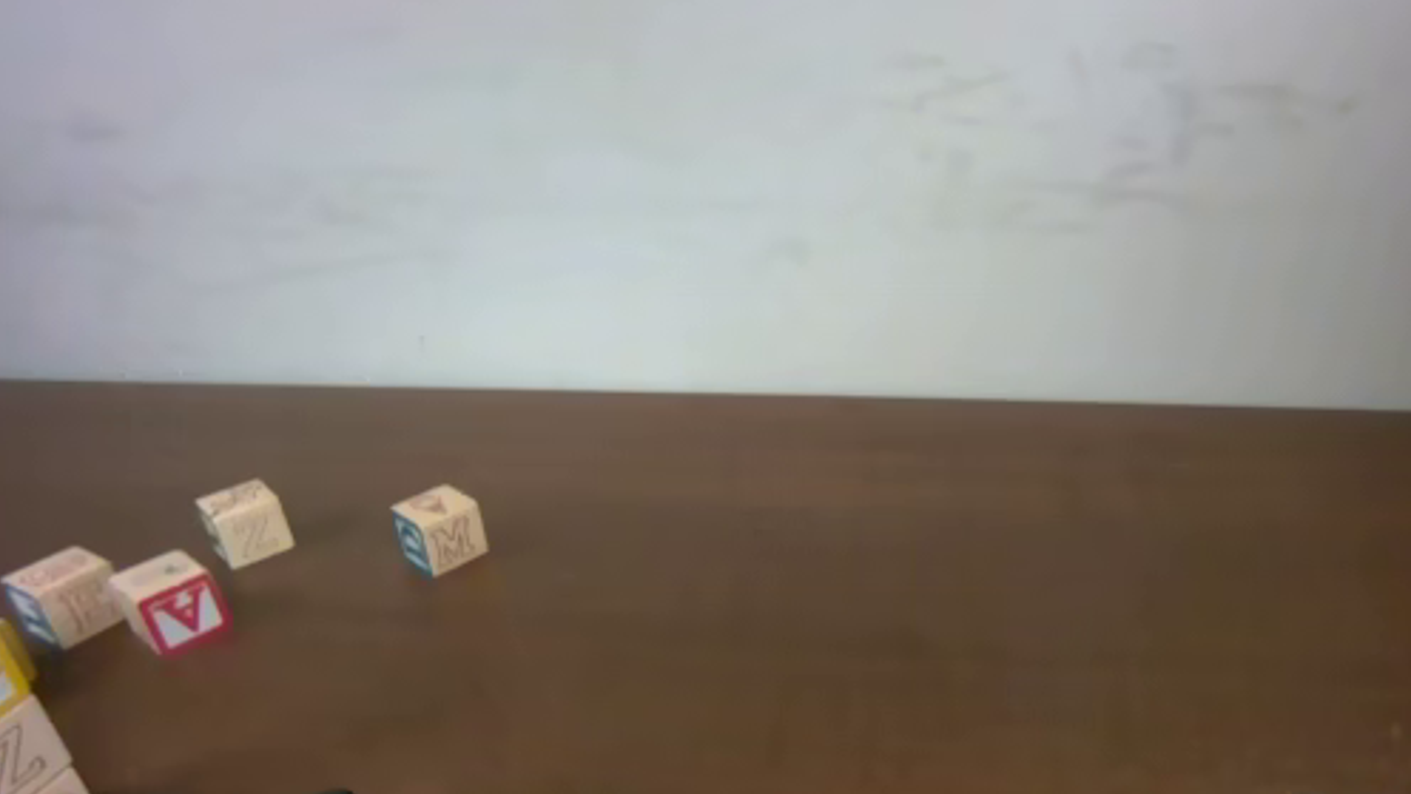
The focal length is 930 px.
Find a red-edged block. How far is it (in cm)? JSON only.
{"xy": [172, 596], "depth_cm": 39.3}
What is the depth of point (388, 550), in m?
0.47
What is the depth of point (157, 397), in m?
0.66
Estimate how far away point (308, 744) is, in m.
0.35
